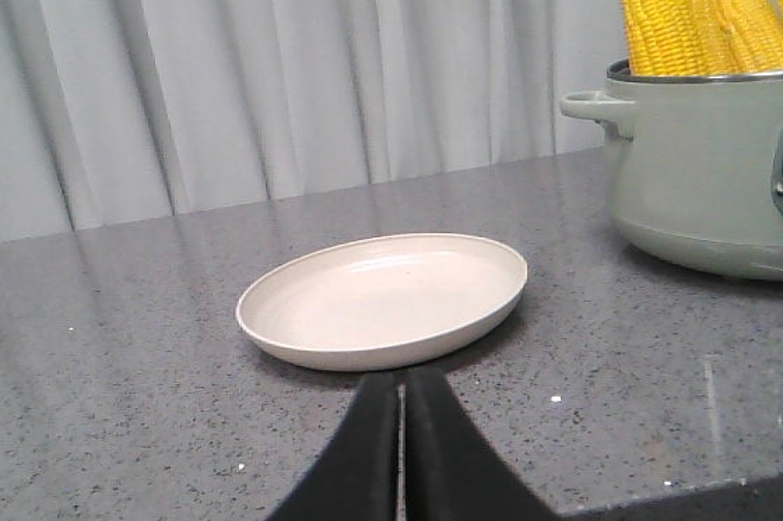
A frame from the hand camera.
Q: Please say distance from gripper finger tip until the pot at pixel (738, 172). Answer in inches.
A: Approximately 14.1 inches.
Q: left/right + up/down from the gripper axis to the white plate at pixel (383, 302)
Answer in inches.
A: Left by 0.1 inches; down by 5.8 inches.
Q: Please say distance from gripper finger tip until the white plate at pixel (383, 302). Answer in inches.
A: Approximately 14.8 inches.
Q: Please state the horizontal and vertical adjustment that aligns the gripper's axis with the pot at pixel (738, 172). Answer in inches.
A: Right by 8.0 inches; down by 1.5 inches.
